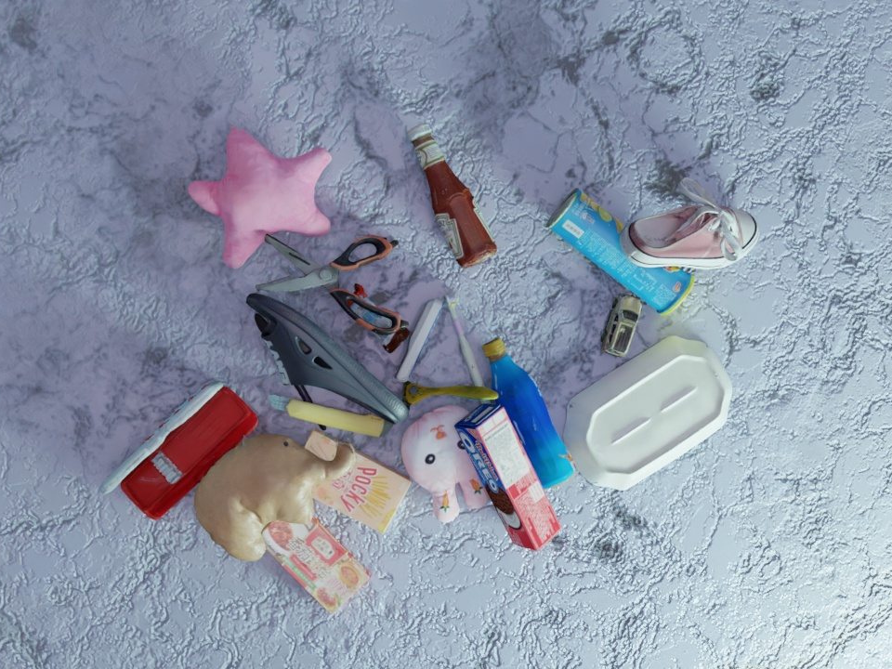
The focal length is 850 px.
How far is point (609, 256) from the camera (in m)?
1.164
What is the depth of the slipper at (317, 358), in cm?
113.5
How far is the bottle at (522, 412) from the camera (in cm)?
119.2
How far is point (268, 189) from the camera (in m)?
1.106
